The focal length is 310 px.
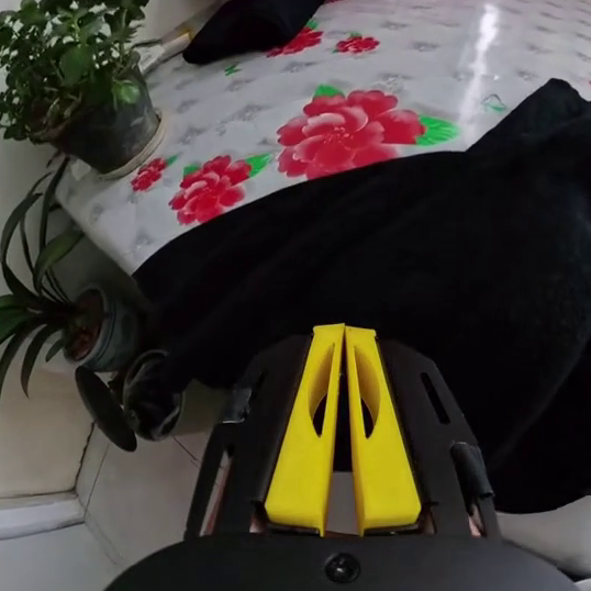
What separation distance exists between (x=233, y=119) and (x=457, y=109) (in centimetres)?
31.6

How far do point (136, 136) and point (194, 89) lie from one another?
0.598ft

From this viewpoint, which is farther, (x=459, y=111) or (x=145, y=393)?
(x=145, y=393)

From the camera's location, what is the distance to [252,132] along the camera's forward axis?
40.3 cm

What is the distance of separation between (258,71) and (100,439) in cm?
157.5

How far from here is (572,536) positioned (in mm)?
128

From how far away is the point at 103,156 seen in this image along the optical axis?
422 millimetres

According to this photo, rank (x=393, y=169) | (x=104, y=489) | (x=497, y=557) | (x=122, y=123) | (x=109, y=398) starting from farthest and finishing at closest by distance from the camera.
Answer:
(x=104, y=489), (x=109, y=398), (x=122, y=123), (x=393, y=169), (x=497, y=557)

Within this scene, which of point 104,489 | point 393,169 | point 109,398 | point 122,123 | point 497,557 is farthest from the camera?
point 104,489

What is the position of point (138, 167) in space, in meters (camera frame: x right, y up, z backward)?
(-0.269, 0.217, -0.472)

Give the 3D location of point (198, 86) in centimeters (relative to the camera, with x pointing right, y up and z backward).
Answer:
(-20.4, 41.0, -52.4)

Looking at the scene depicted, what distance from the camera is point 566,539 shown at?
12.9 centimetres

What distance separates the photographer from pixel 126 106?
37.6cm

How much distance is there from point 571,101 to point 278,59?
1.541ft

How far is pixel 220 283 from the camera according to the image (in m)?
0.32

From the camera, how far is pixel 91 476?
1195 millimetres

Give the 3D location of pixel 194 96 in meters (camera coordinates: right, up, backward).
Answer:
(-0.201, 0.375, -0.510)

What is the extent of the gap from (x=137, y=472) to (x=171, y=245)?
47.74 inches

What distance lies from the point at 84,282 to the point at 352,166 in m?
0.83

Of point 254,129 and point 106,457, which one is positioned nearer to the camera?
point 254,129

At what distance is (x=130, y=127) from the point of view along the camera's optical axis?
40.7cm

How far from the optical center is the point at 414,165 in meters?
0.28

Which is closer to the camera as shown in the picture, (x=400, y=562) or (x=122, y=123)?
(x=400, y=562)
